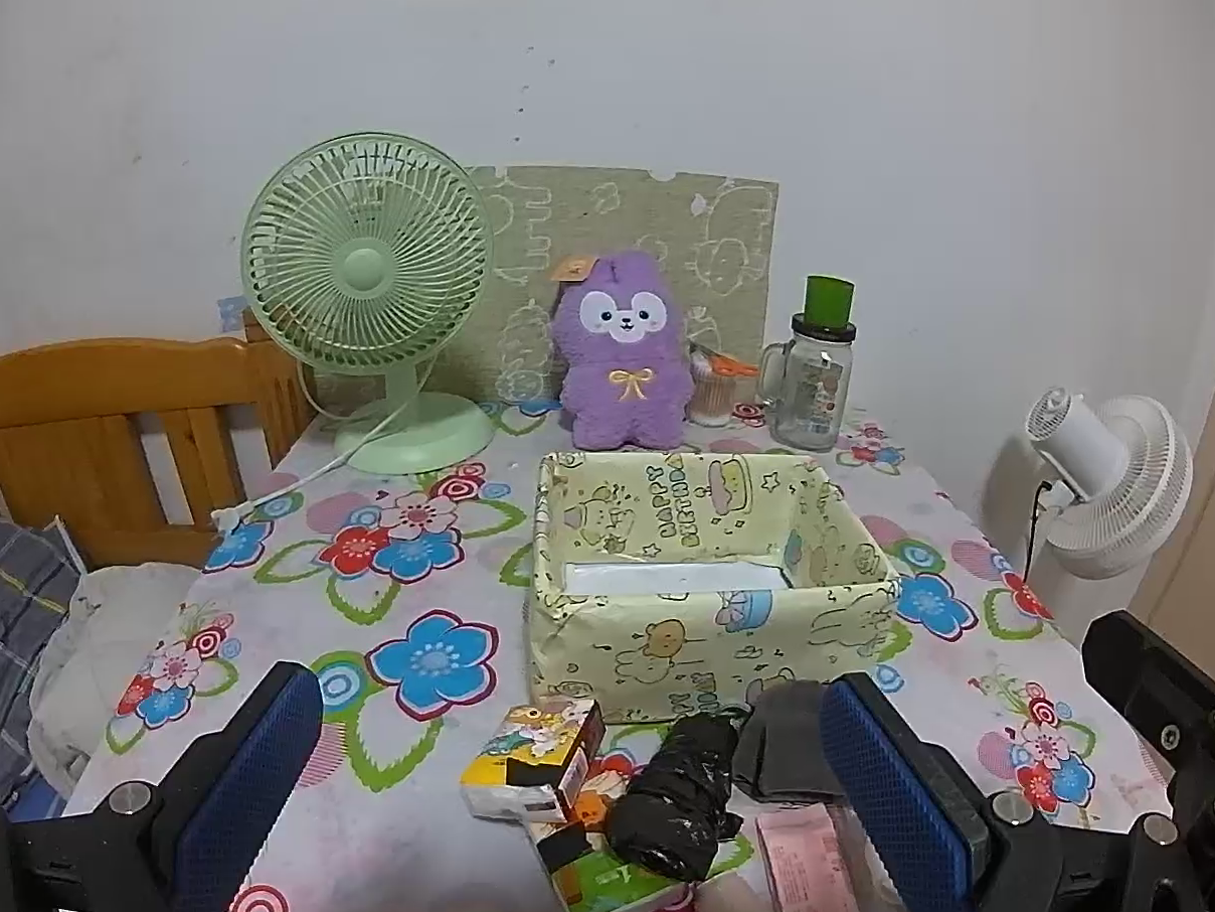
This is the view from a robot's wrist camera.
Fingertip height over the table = 19.0 centimeters
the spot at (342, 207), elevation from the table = 25.9 centimeters
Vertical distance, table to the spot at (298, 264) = 21.7 centimeters
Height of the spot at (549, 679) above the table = 4.5 centimeters
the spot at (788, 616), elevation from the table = 8.4 centimeters
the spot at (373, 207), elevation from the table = 25.7 centimeters
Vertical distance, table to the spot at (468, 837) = 0.0 centimeters
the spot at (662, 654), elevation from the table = 6.3 centimeters
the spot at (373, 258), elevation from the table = 21.7 centimeters
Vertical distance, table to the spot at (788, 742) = 3.6 centimeters
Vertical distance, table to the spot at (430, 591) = 0.0 centimeters
